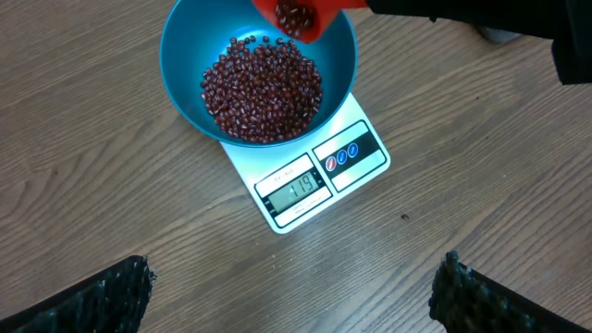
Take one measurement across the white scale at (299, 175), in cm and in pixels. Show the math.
Actual size ≈ 15.0 cm
Edges: (250, 191), (368, 121)
Size in the image = sqrt((368 - 250)^2 + (191 - 121)^2) = 137 px
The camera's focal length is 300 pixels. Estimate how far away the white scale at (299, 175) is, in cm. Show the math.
Depth = focal length * actual size / size in the image = 300 * 15.0 / 137 = 32.8 cm
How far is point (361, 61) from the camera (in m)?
0.37
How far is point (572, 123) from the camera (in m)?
0.37
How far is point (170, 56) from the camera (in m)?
0.26
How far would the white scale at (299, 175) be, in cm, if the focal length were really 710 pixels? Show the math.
Depth = focal length * actual size / size in the image = 710 * 15.0 / 137 = 77.7 cm
